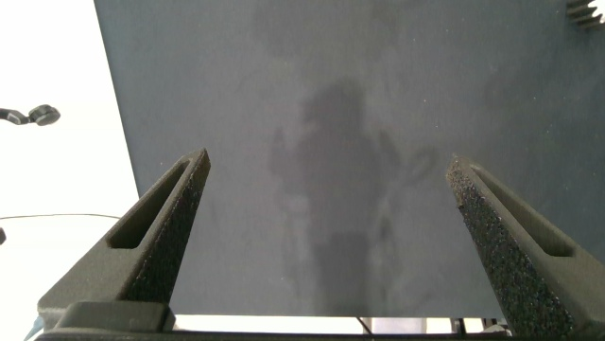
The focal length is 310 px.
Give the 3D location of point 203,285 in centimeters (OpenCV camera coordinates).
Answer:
(-12.2, 14.3, 37.8)

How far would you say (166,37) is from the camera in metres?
0.307

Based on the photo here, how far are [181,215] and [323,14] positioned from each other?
25.8cm

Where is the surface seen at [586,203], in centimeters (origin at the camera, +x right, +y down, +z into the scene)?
(28.6, 3.3, 30.6)

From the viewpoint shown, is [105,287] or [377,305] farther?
[377,305]

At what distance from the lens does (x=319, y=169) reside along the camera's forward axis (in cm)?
32.7

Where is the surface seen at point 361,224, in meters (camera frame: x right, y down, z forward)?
(0.065, 0.059, 0.337)

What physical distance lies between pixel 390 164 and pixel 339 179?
5.5 centimetres

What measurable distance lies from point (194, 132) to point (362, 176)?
186 mm

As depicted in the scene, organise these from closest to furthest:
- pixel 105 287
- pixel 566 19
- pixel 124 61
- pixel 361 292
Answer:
pixel 105 287 < pixel 566 19 < pixel 124 61 < pixel 361 292

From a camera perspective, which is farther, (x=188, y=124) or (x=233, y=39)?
(x=188, y=124)

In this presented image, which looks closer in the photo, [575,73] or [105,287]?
[105,287]

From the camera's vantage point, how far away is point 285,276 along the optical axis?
36.3cm

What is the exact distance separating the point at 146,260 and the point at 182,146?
0.282 m

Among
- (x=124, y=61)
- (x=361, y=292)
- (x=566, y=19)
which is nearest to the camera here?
(x=566, y=19)

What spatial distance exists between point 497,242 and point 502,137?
0.258 m

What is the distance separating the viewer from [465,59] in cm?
28.6

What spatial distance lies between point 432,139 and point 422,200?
6.5cm

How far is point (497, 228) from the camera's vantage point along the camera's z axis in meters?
0.089

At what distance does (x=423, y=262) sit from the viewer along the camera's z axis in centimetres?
34.0

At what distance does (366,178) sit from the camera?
12.76 inches

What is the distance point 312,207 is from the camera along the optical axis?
0.339 m

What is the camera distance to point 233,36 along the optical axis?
0.988 feet
